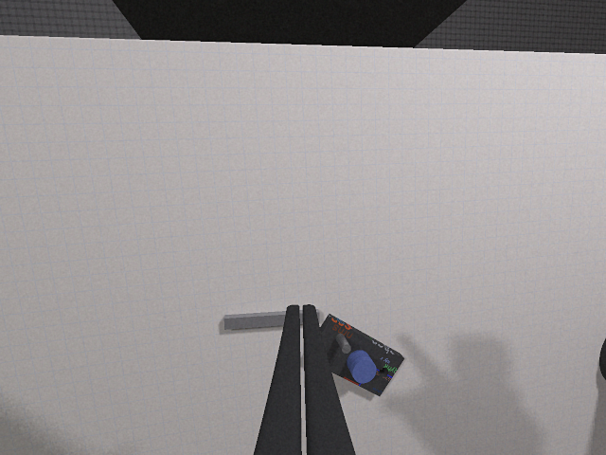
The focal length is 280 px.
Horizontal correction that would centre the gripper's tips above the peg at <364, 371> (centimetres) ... 13.3 centimetres
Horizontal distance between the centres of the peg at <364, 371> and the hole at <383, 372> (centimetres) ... 2.9 centimetres
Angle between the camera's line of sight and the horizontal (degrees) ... 78 degrees
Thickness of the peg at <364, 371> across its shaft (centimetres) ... 2.2 centimetres
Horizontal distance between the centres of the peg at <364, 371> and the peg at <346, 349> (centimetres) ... 3.0 centimetres
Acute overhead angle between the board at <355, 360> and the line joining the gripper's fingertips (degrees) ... 34 degrees
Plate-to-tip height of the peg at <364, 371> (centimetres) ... 1.5 centimetres
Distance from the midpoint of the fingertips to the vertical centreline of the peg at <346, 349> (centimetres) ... 10.3 centimetres
